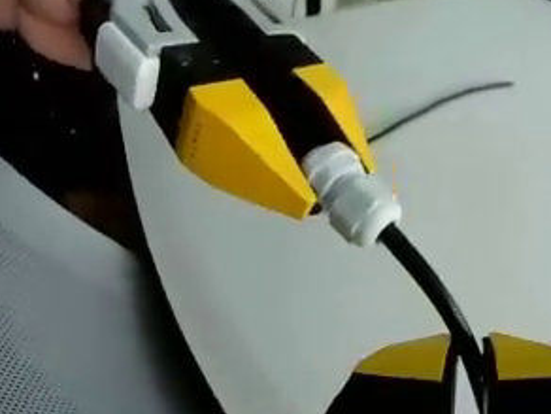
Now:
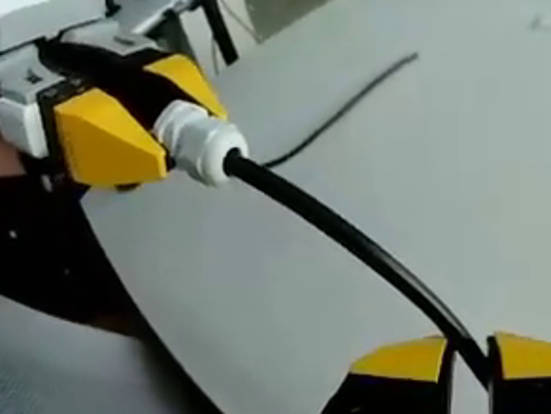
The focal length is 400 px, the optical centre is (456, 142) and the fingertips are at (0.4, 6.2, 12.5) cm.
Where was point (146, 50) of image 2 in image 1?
[291, 37]
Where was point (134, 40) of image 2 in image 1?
[276, 13]
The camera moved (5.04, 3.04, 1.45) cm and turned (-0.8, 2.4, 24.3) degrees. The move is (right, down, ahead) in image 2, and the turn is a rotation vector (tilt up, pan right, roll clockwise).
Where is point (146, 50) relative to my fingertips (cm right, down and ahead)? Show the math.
In image 1: (291, 37)
Lens distortion: too large to triangulate
Estimated depth ~ 13.4 cm
Right of the camera ~ -13.7 cm
Down from the camera ~ -4.1 cm
Offset = (right, down, depth) - fingertips = (-13.7, -4.1, 13.4) - (0.4, 6.2, 12.5) = (-14.1, -10.3, 0.9) cm
Between the fingers? no
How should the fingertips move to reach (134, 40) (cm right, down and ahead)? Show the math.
In image 1: (276, 13)
Lens distortion: too large to triangulate
Estimated depth ~ 14.1 cm
Right of the camera ~ -15.4 cm
Down from the camera ~ -4.9 cm
Offset = (right, down, depth) - fingertips = (-15.4, -4.9, 14.1) - (0.4, 6.2, 12.5) = (-15.8, -11.1, 1.6) cm
Between the fingers? no
